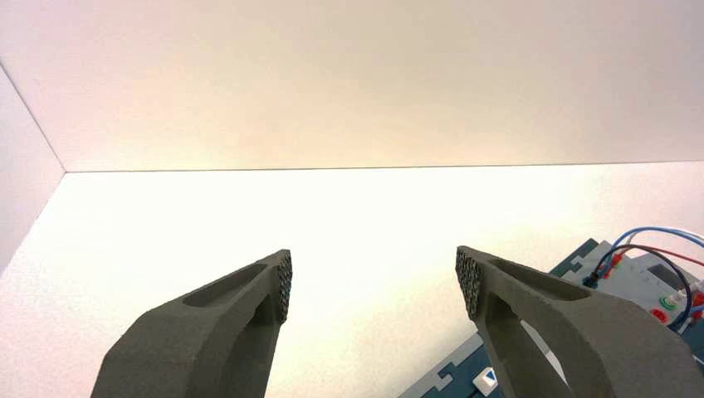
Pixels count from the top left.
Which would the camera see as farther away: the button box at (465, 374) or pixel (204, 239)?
Pixel (204, 239).
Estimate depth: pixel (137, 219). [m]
Around 0.462 m.
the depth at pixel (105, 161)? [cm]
Around 51.2 cm.
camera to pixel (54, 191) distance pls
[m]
Around 0.495 m.
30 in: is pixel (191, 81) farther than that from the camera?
No.
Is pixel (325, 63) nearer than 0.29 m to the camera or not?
No.
